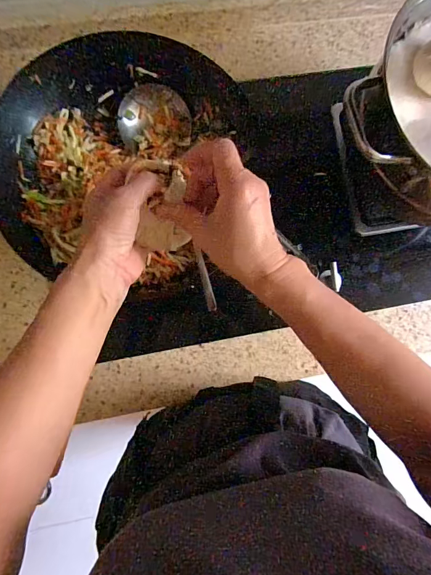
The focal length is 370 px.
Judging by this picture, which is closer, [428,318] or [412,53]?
[412,53]

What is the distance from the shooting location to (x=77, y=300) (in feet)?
1.031

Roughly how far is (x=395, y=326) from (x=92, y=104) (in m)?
0.548

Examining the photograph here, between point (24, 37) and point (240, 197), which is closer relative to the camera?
point (240, 197)

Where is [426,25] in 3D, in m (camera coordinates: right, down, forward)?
(0.264, -0.326, 0.459)

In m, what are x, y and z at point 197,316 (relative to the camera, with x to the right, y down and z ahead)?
(-0.024, 0.039, 0.493)

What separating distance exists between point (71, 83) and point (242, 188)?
1.040 ft

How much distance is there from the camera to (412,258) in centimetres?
58.4

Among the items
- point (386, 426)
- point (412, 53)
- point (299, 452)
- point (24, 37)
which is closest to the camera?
point (386, 426)

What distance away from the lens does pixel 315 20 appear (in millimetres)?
629

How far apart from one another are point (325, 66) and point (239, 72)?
145 millimetres

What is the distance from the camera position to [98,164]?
0.497 m

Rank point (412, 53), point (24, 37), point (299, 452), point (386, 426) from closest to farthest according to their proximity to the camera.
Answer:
point (386, 426)
point (299, 452)
point (412, 53)
point (24, 37)

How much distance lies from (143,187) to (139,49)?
25.1 centimetres

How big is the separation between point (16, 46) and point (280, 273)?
0.553m

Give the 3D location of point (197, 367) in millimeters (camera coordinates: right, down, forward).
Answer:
(-27, 124, 570)

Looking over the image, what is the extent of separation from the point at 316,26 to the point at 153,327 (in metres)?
0.571

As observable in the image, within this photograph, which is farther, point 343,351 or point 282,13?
point 282,13

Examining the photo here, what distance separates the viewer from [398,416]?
0.296 m

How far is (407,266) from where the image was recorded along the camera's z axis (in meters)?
0.586

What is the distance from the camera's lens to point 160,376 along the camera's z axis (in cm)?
56.8

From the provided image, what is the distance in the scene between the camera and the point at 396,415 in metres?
0.297

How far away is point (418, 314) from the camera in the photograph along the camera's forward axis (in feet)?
1.923
